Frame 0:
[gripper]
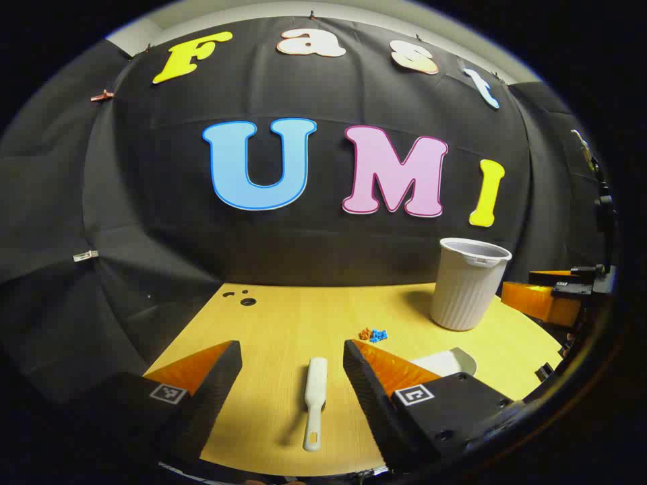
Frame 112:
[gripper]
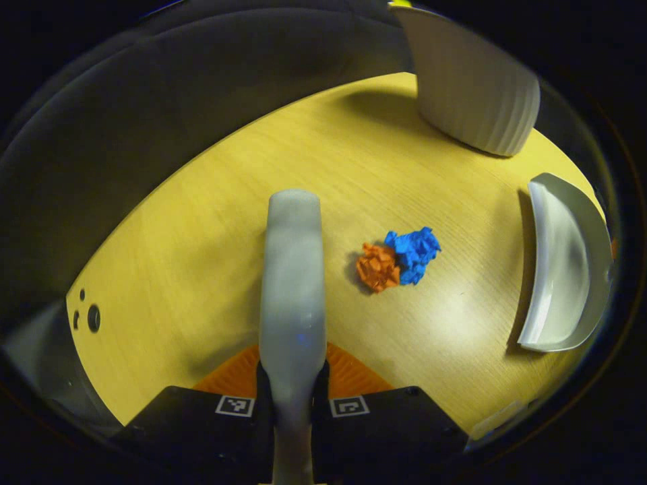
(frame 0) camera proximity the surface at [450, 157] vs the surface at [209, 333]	The surface at [209, 333]
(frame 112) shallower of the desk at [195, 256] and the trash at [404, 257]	The trash
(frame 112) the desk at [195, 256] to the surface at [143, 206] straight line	17.0cm
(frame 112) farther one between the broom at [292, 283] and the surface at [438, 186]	The surface at [438, 186]
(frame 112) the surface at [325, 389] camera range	7.8cm
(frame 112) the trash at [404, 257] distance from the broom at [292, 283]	8.5cm
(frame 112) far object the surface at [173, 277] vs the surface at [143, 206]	The surface at [143, 206]
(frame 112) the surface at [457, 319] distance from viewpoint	13.8cm
